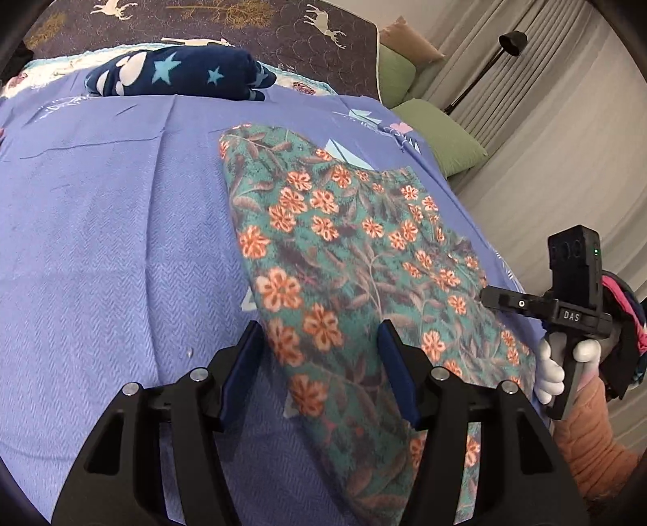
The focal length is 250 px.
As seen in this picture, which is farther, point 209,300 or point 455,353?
point 455,353

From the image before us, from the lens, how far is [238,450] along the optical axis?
71 mm

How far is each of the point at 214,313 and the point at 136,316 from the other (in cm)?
3.6

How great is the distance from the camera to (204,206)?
13.4 cm

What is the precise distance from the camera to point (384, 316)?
0.407 feet

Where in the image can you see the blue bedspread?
(100, 242)

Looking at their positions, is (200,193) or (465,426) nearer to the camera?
(465,426)

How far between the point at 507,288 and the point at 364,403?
1.085 feet

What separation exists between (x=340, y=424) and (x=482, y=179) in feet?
4.361

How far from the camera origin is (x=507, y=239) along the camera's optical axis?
3.178ft

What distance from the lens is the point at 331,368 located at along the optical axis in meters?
0.095

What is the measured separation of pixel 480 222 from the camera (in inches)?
42.14

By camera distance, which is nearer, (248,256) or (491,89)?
(248,256)

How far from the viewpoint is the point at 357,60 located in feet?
2.886

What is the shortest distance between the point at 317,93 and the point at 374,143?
545mm

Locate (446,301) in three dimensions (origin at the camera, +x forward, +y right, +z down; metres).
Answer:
(0.159, 0.086, 0.027)

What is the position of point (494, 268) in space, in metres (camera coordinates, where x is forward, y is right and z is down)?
(0.309, 0.255, 0.008)

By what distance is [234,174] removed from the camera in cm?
13.9
